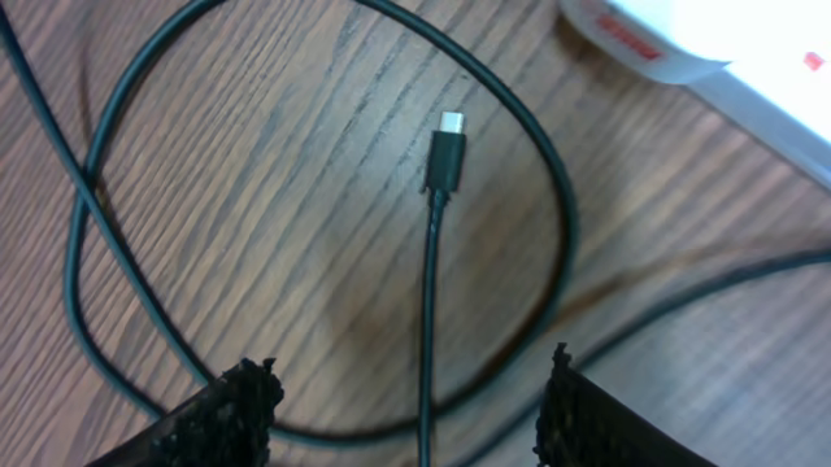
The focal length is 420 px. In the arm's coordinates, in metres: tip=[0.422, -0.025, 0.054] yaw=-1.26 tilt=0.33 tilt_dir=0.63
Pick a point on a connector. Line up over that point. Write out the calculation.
Connector: pixel (446, 157)
Spot straight below the gripper: (430, 304)
Offset right in the picture ≈ 0.006 m
Offset up in the picture ≈ 0.054 m
Picture right, in the arm's axes = (cos(yaw), sin(yaw)) = (cos(-1.26), sin(-1.26)) = (0.306, -0.952)
Picture up, in the arm's axes = (-sin(yaw), cos(yaw)) = (0.952, 0.306)
Move = offset right * picture right + offset up * picture up = 0.006 * (0.306, -0.952) + 0.054 * (0.952, 0.306) = (0.053, 0.011) m
Goal = tip + move = (0.422, -0.025) + (0.053, 0.011) = (0.475, -0.014) m
Length of the move = sqrt(0.053^2 + 0.011^2) = 0.054 m
Already lined up (within 0.02 m)? 0.054 >= 0.02, so no
